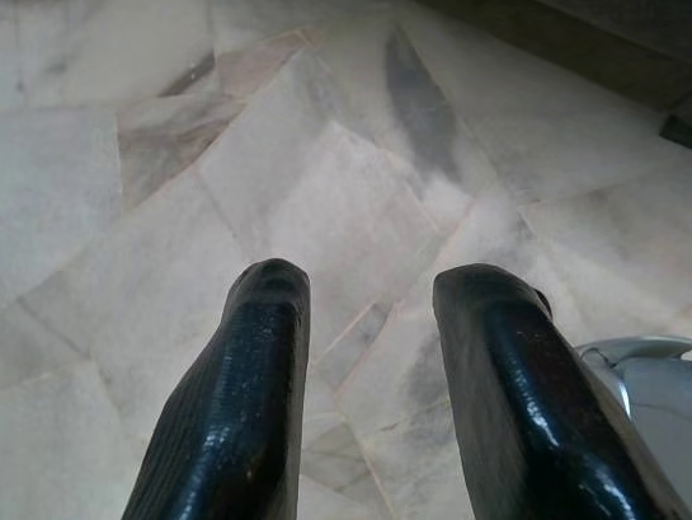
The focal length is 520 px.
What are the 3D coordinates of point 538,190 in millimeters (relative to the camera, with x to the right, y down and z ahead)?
(244, -89, 656)

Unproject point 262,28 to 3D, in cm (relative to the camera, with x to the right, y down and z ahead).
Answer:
(-12.3, -33.9, 74.6)

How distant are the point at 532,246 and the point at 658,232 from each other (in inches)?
5.88

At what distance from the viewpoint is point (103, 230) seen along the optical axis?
28.88 inches

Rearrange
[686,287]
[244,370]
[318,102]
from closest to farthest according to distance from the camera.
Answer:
[244,370], [686,287], [318,102]

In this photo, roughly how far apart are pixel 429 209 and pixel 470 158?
8.6 cm

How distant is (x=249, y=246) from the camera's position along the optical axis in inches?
27.26

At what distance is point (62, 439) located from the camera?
71.8 cm

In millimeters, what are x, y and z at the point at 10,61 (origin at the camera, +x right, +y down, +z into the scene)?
(-536, -317, 805)

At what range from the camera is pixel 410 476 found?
2.070 ft

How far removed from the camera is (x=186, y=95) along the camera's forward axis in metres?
0.739

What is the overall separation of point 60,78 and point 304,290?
87.3 centimetres

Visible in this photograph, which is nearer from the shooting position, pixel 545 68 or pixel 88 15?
pixel 545 68

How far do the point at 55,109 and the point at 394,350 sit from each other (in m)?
0.627

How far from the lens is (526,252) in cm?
64.8

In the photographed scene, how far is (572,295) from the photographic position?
636 mm

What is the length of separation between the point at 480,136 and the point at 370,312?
0.270 meters

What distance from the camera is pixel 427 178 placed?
67.4 centimetres

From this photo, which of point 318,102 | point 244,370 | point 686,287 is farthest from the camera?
point 318,102

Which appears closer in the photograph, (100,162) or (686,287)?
(686,287)

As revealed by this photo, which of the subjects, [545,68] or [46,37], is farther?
[46,37]

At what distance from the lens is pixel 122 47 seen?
2.542 ft

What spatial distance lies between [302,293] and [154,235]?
685 millimetres
